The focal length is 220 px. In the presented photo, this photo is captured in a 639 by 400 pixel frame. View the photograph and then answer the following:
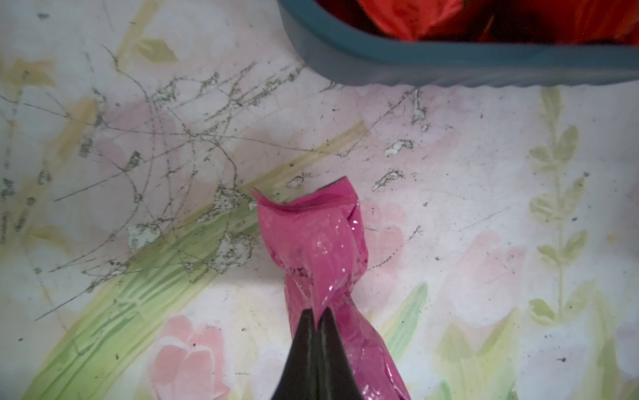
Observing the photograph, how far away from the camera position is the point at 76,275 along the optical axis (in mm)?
132

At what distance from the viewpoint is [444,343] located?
0.521ft

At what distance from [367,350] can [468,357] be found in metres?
0.118

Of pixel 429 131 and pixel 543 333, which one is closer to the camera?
pixel 429 131

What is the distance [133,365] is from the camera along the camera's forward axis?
0.464 feet

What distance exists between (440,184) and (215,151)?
139mm

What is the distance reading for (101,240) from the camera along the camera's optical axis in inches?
5.13

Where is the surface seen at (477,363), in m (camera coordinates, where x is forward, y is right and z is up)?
(0.163, 0.119, -0.115)

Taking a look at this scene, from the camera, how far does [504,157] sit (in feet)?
0.473

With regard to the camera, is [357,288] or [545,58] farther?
[357,288]

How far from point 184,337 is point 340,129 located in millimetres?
156

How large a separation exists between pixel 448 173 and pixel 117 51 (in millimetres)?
200

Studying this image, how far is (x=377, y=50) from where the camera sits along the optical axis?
66mm

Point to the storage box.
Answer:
(450, 69)

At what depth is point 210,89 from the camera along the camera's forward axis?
0.125 m

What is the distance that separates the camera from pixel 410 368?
0.522 feet

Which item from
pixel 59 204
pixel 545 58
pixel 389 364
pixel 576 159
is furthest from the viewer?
pixel 576 159

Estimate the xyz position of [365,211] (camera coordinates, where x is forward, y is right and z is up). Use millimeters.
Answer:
(141, 32, -9)
